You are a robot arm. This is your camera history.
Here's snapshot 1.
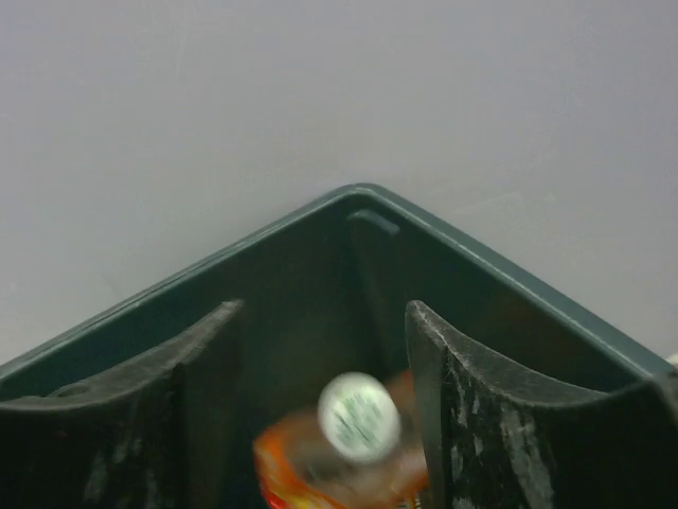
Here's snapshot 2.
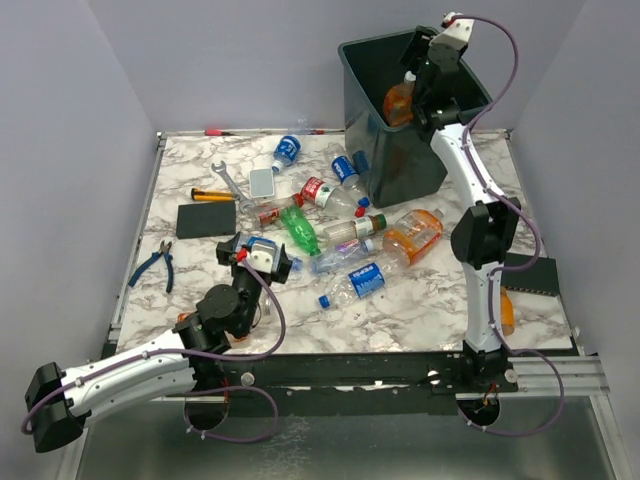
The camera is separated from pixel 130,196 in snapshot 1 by 24 centimeters.
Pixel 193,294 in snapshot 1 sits 24 centimeters from the camera.
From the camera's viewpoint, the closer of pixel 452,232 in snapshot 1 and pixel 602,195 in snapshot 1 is pixel 452,232 in snapshot 1.
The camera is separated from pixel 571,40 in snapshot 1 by 23 centimeters.
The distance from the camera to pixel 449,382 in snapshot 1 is 10 centimeters.
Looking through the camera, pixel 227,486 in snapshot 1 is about 31 centimeters away.
